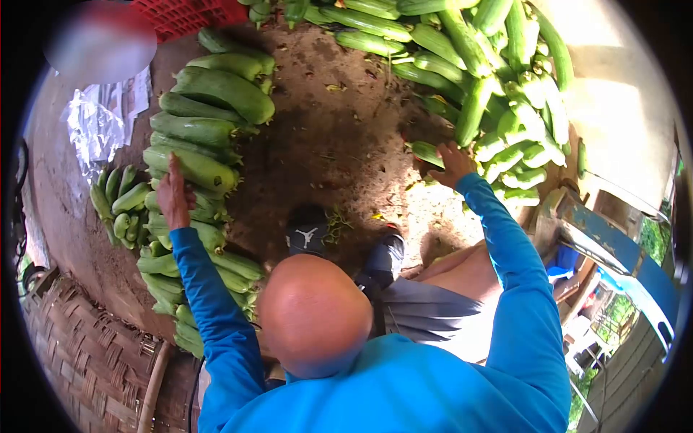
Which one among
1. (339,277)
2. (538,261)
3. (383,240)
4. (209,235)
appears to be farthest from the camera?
(383,240)

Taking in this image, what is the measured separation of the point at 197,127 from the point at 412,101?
1.687ft

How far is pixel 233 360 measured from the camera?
25.0 cm

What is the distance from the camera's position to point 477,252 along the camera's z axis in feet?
1.419

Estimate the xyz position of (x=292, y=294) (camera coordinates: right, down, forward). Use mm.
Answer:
(-49, 57, 175)

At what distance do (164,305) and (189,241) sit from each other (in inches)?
20.19

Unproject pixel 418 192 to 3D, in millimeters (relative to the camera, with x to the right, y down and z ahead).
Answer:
(195, -98, 623)

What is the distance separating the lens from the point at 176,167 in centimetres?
29.8

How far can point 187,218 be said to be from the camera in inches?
12.66

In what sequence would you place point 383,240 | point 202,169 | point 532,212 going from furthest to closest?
point 532,212
point 383,240
point 202,169

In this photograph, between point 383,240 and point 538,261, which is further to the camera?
point 383,240

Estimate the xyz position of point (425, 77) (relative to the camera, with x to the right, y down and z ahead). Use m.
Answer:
(0.183, -0.369, 0.437)

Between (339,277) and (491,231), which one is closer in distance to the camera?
(339,277)

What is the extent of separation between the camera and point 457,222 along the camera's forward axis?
0.707 m

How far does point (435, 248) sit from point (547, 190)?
22.43 inches

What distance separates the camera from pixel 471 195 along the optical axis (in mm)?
401

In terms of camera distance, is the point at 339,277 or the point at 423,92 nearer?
the point at 339,277

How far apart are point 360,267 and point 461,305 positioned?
367 millimetres

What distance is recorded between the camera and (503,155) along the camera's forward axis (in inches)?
19.87

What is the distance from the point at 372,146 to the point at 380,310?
400mm

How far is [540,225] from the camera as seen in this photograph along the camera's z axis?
644 millimetres

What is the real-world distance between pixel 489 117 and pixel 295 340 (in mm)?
705

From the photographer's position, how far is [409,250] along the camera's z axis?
725 millimetres
